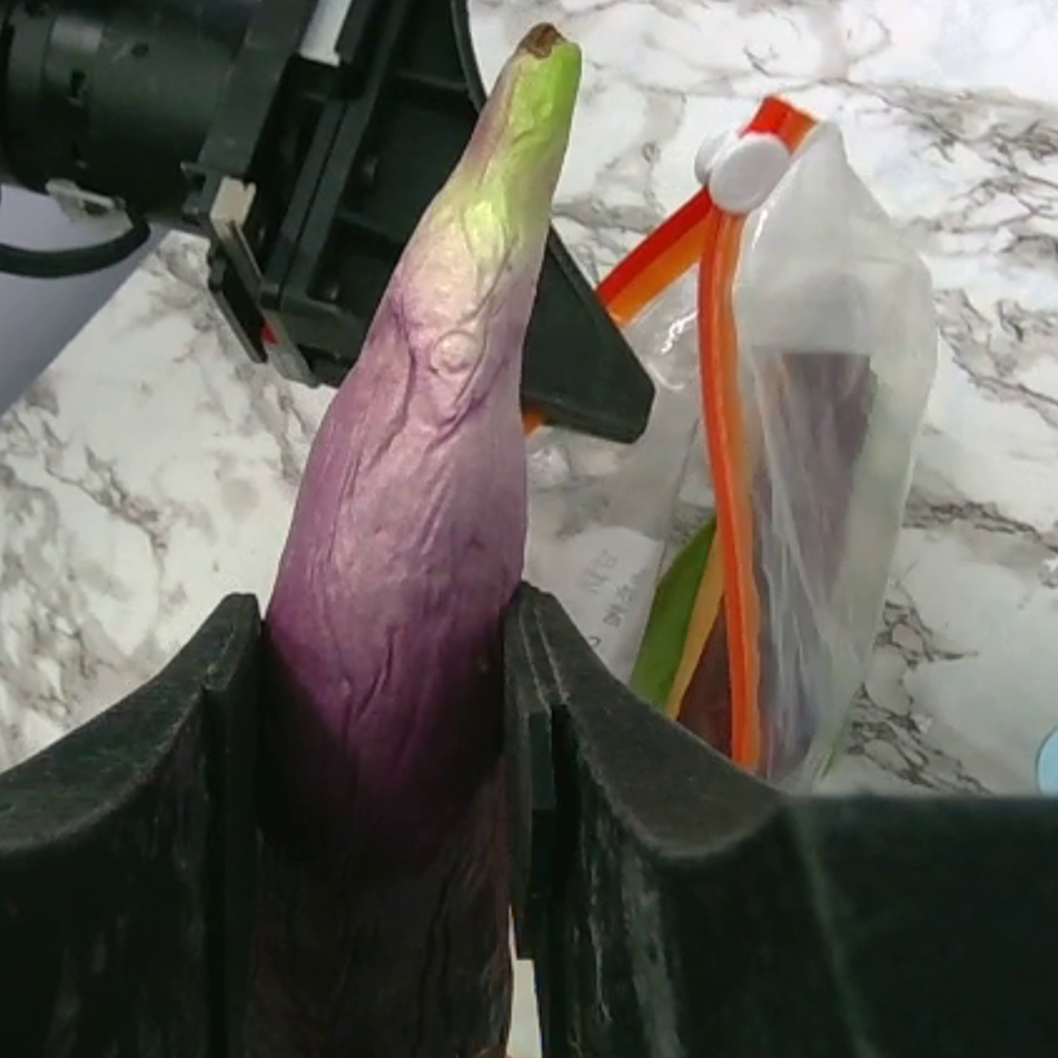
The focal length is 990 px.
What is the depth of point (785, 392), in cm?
20.5
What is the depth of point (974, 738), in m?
0.34
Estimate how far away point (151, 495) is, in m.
0.55
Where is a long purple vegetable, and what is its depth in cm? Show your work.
Pixel: (384, 861)
Endpoints: (287, 546), (519, 564)
Size in pixels = √((519 - 287)² + (564 - 546)²) = 233 px
True size ≈ 3.0 cm
Distance = focal length × true size / size in pixels = 990 × 3.0 / 233 = 12.7 cm
